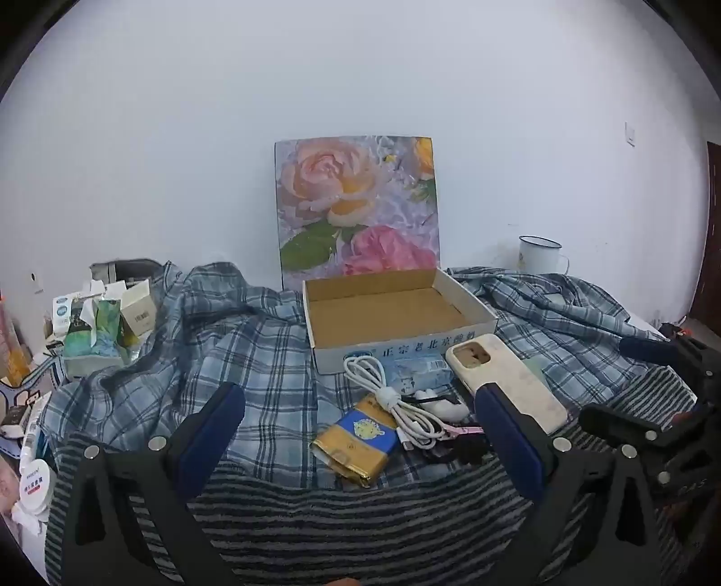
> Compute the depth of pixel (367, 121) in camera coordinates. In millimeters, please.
Approx. 445 mm
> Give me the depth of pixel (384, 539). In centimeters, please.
Approx. 12.1 cm
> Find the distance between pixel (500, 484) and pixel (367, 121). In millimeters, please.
Approx. 569 mm
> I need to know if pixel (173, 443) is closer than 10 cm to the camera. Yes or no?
Yes
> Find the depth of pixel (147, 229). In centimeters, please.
Approx. 44.1 cm
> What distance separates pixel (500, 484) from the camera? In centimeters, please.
Approx. 15.2 cm
